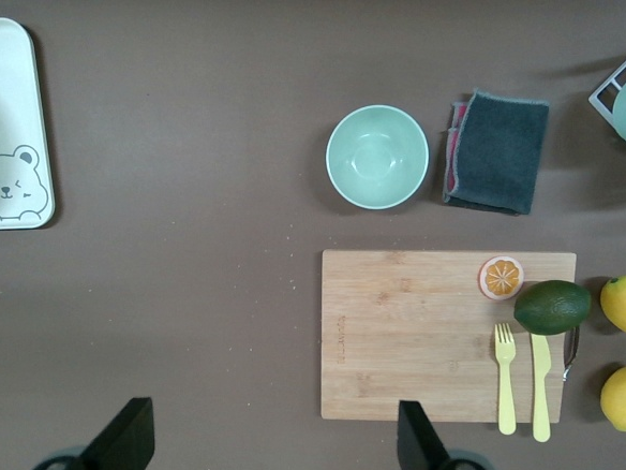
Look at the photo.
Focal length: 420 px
The green bowl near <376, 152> lies to the gripper's right.
Seen from the wrist camera, the green bowl sits off the gripper axis vertically, at 15.1 centimetres up.
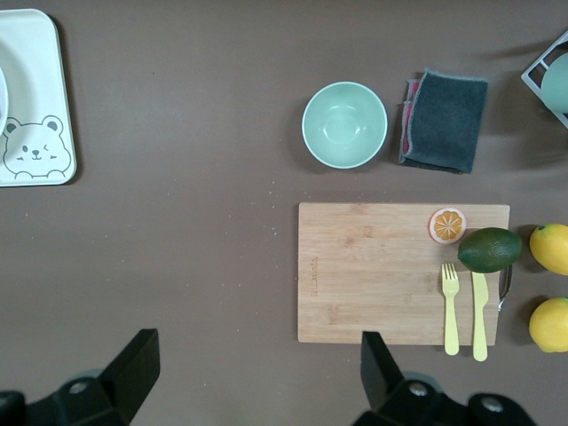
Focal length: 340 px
The wooden cutting board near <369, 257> lies to the gripper's right.
Seen from the wrist camera, the green bowl near <343, 122> sits off the gripper axis vertically, at 15.8 centimetres up.
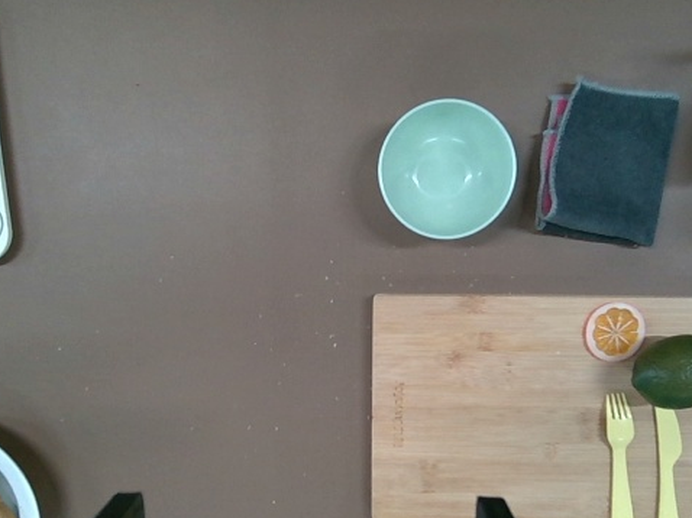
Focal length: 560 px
The wooden cutting board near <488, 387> lies to the gripper's right.
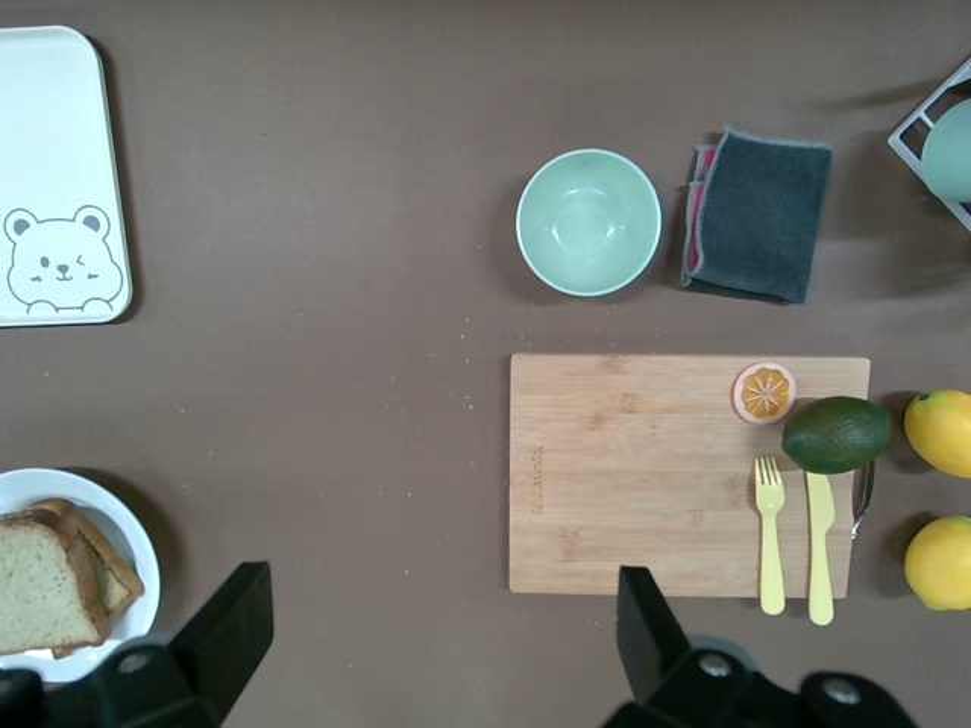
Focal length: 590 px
The green bowl near <587, 216> lies to the gripper's right.
